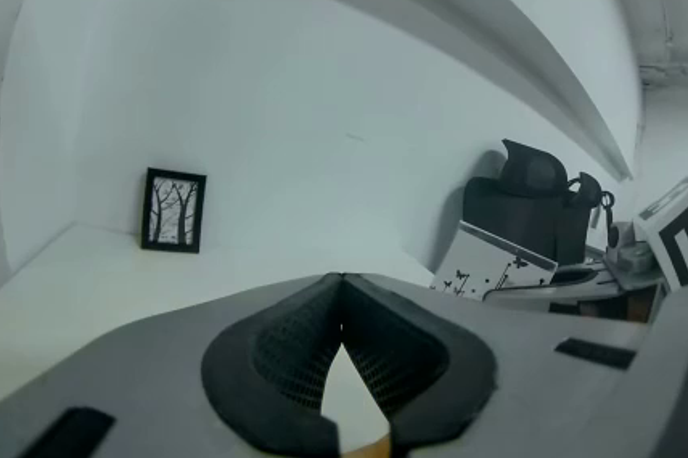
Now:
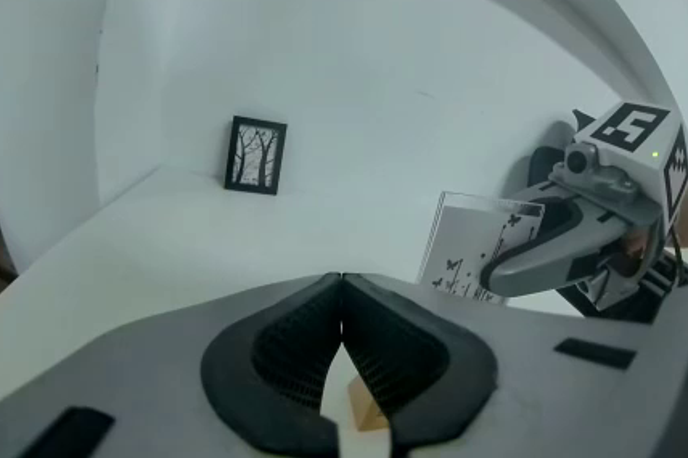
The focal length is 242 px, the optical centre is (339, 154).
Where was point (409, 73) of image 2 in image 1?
[335, 116]
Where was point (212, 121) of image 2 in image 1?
[126, 174]
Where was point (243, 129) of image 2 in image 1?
[159, 182]
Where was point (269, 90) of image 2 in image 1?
[186, 140]
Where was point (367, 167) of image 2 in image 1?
[296, 216]
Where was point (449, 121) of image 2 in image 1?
[378, 162]
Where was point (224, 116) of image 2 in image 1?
[138, 168]
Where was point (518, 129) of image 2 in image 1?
[449, 163]
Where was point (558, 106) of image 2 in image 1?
[487, 137]
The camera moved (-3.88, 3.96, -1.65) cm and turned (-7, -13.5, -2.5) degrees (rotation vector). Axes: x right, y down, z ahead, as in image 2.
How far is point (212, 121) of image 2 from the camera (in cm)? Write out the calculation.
Same point in image 1: (126, 174)
Lens distortion: too large to triangulate
Depth ≈ 47.6 cm
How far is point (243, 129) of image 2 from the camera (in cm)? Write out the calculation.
Same point in image 1: (159, 182)
Lens distortion: too large to triangulate
Depth ≈ 47.3 cm
